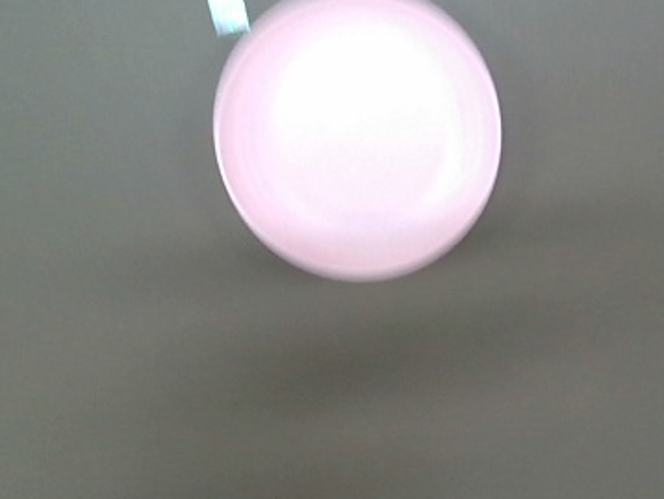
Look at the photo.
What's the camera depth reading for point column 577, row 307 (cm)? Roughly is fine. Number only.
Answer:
54
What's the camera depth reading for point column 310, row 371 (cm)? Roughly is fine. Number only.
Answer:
56
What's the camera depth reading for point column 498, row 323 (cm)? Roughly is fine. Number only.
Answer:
55
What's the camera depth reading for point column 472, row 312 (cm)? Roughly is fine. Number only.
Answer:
55
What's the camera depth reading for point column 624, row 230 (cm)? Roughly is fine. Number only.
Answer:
53
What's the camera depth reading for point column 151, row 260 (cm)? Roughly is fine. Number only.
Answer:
55
